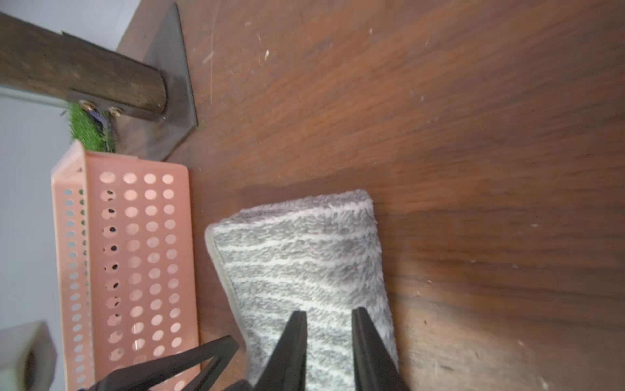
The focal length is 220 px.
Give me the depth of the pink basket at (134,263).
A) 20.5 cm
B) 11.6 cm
A
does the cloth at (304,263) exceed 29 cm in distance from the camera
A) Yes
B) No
B
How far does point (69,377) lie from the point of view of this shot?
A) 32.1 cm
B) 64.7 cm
A
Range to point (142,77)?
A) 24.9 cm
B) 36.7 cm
A
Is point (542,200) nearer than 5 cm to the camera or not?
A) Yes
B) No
B
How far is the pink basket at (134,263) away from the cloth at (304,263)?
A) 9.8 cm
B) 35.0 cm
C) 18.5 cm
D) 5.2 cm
C
